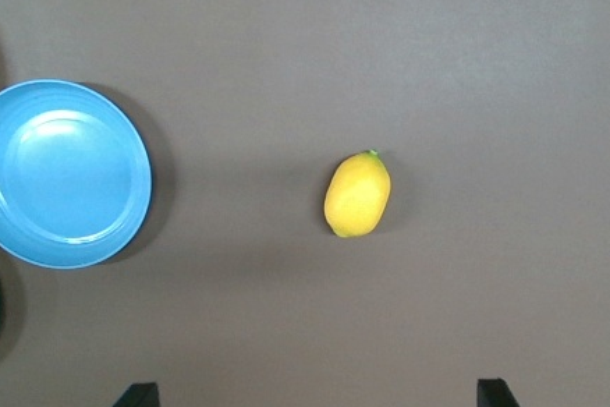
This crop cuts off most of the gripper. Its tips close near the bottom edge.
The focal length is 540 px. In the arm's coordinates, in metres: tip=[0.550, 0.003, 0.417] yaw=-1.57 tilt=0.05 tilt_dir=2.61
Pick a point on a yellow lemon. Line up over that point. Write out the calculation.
Yellow lemon: at (357, 197)
Spot straight below the gripper: (350, 192)
Error right in the image ≈ 0.006 m
Error up in the image ≈ -0.004 m
Image right, in the arm's axes = (cos(yaw), sin(yaw)) = (cos(-1.57), sin(-1.57)) = (0.001, -1.000)
Image up, in the arm's axes = (-sin(yaw), cos(yaw)) = (1.000, 0.001)
Move = error right * image right + error up * image up = 0.006 * (0.001, -1.000) + (-0.004) * (1.000, 0.001) = (-0.004, -0.006) m
Target = tip + move = (0.550, 0.003) + (-0.004, -0.006) = (0.546, -0.003) m
Distance to move = sqrt((-0.004)^2 + (-0.006)^2) = 0.007 m
Lined up already (within 0.02 m)? 0.007 < 0.02, so yes
